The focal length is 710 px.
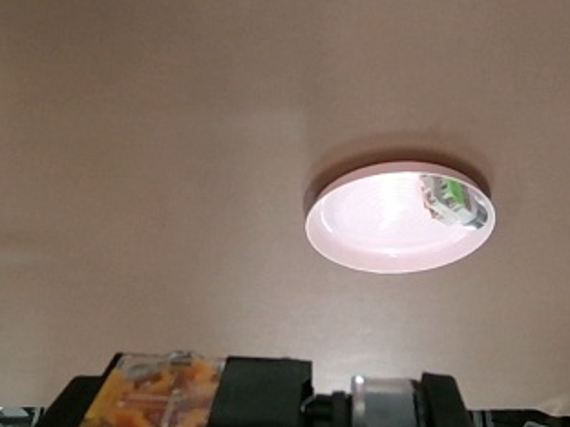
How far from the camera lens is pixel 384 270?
75.0cm

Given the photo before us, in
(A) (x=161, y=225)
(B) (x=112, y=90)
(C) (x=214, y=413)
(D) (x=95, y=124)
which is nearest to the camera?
(C) (x=214, y=413)

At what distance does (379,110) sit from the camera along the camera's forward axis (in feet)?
1.879

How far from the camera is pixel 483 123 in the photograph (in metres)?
0.584

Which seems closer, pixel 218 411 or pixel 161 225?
pixel 218 411

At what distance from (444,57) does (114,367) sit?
0.427 metres

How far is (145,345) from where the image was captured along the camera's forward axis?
3.326ft

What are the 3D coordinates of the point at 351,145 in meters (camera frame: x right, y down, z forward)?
(0.058, -0.060, 0.612)

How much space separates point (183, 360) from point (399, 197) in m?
0.529

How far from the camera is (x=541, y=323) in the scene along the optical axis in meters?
0.927

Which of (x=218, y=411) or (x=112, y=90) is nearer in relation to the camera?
(x=218, y=411)

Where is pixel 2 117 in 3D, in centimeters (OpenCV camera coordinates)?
(-23.5, -8.1, 59.0)

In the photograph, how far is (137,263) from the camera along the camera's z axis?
0.806 m

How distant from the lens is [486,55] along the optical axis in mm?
516

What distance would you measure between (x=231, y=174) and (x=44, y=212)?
0.205 metres

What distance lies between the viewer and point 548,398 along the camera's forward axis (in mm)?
1183

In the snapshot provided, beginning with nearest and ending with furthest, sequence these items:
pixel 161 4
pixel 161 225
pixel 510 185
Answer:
pixel 161 4
pixel 510 185
pixel 161 225

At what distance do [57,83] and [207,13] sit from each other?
0.476 ft

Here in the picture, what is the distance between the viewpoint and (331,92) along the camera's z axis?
1.819 feet

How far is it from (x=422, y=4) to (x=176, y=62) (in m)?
0.187

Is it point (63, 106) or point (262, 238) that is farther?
point (262, 238)

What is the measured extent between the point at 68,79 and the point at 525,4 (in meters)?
0.344

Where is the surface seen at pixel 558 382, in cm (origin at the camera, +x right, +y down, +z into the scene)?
(42.8, 26.3, 111.5)
